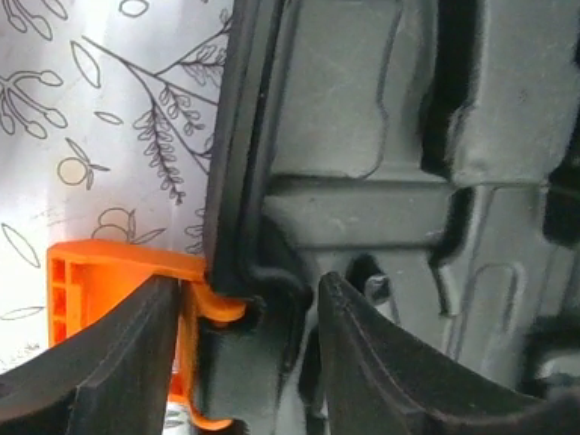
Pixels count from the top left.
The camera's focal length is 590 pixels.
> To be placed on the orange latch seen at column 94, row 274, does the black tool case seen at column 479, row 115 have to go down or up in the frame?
down
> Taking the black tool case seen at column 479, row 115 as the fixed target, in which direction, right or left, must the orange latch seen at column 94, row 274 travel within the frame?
right
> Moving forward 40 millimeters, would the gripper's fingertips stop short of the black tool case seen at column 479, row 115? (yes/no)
No
